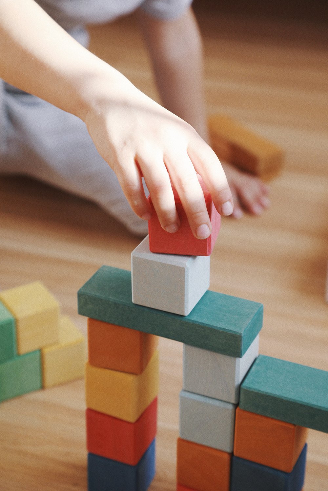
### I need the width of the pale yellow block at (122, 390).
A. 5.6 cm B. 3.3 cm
B.

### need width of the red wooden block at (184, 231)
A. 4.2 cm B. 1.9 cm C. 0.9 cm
A.

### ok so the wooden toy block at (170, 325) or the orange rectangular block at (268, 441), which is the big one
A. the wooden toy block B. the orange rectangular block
A.

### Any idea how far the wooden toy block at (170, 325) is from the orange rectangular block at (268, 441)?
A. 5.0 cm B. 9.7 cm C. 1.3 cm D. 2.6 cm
B.

